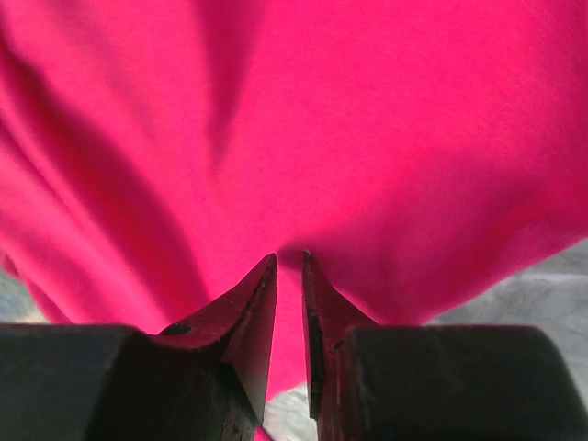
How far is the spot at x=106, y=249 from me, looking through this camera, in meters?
0.190m.
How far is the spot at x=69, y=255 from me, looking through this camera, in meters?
0.227m.
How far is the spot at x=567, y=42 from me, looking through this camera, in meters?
0.082m.
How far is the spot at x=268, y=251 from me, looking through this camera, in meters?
0.157m.
